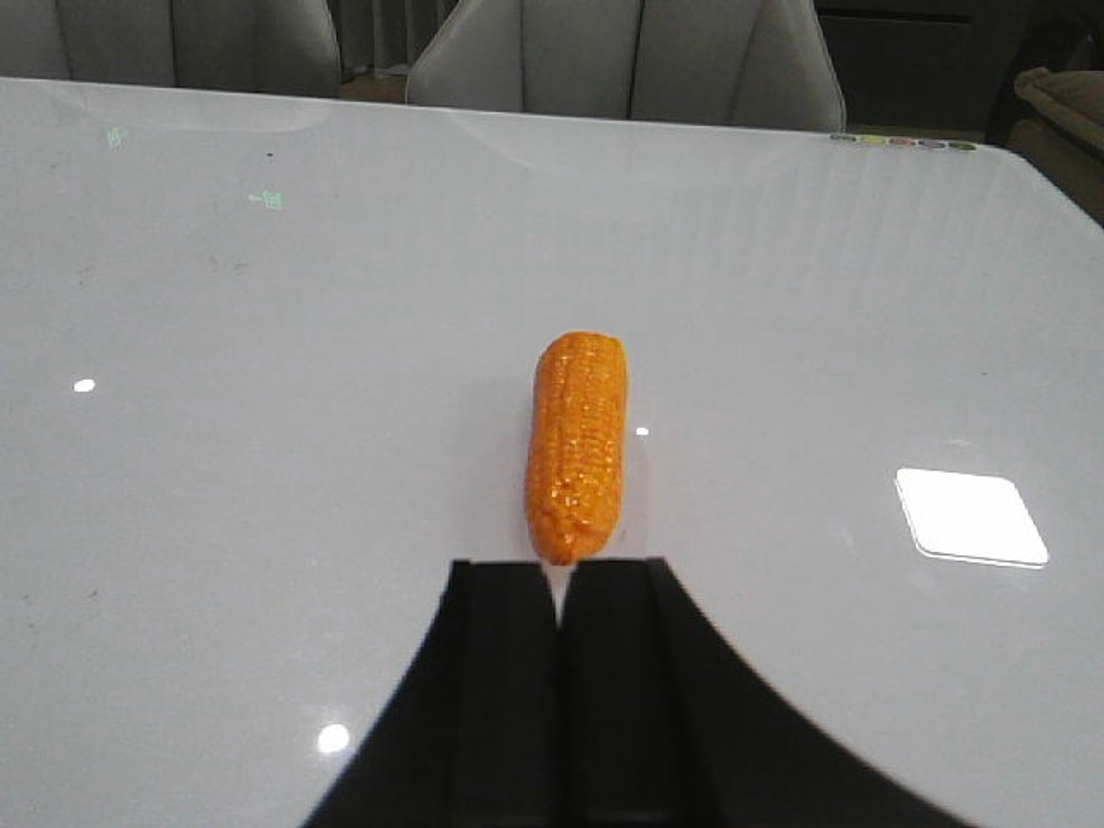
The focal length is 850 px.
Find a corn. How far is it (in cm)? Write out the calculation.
Location: (580, 387)
Edge pixels: (530, 445), (621, 450)
Span in pixels = √((621 − 530)² + (450 − 445)²) = 91 px
True span ≈ 3.7 cm
Depth = focal length × true span / span in pixels = 850 × 3.7 / 91 = 34.6 cm
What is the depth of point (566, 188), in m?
0.692
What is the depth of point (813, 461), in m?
0.401
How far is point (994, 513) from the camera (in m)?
0.377
